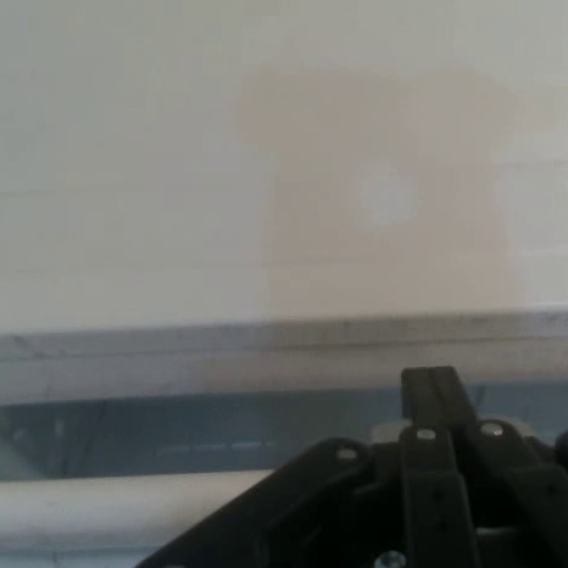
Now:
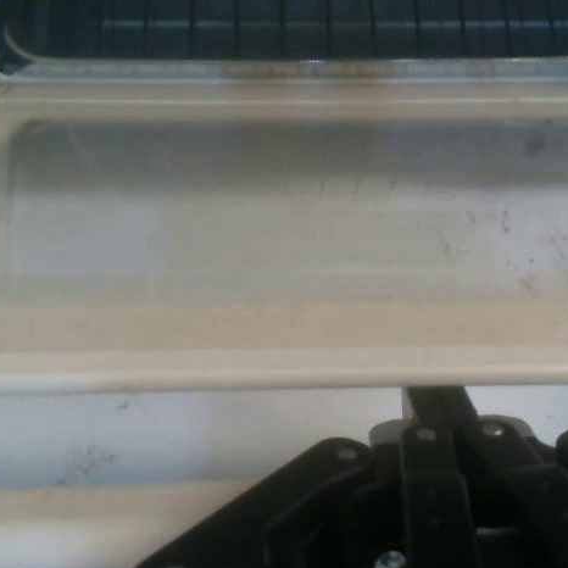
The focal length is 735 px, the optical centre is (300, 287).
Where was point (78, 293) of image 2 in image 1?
out of view
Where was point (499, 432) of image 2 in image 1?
on the gripper
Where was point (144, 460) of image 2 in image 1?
out of view
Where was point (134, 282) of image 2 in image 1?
out of view
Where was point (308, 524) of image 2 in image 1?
on the gripper
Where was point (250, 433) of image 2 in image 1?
out of view
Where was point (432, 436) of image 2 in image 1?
on the gripper
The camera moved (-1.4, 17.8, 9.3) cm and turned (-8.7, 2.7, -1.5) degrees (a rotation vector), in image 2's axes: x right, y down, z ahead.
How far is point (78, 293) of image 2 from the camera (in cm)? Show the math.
Same point in image 1: out of view, so can't triangulate
Estimated depth ≈ 37.8 cm
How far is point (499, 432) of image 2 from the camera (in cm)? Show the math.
Same point in image 1: it moves with the camera, so can't triangulate
Estimated depth ≈ 13.8 cm
